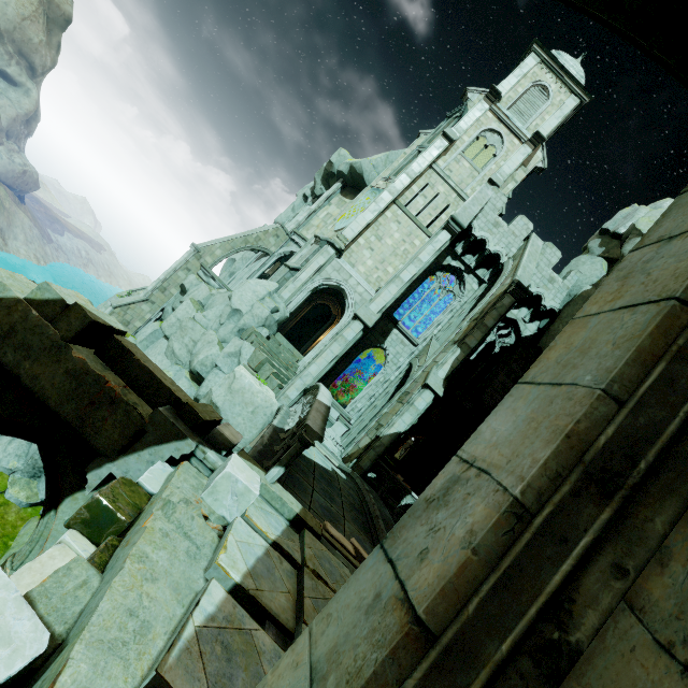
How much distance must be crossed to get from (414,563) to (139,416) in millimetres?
4518

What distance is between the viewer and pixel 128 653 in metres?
2.05

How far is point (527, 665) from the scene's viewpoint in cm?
88

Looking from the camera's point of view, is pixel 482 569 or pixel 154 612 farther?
pixel 154 612

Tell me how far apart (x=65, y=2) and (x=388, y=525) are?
7038cm

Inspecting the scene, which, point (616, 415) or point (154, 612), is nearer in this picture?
point (616, 415)

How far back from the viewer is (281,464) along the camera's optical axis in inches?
201

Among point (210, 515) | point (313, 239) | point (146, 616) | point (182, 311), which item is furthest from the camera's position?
point (313, 239)

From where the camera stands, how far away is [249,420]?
13.5 m

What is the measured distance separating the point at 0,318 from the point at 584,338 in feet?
20.7

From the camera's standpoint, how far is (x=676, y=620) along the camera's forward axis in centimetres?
94

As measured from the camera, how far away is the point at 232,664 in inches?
85.2

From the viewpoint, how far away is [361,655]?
1092 millimetres

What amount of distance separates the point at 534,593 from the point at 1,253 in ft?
190

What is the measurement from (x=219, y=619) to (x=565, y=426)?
8.50 feet

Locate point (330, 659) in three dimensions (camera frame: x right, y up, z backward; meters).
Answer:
(-0.05, -1.09, -1.19)

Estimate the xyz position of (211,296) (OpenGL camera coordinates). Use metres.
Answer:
(-8.29, 2.99, -21.47)

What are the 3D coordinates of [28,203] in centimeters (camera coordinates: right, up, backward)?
(-5013, 2229, -5466)

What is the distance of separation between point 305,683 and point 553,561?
939 mm

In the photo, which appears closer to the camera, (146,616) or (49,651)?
(49,651)

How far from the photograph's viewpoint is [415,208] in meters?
21.9

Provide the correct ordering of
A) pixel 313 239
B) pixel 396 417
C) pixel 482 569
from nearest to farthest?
pixel 482 569
pixel 396 417
pixel 313 239

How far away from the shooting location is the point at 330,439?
61.5 feet
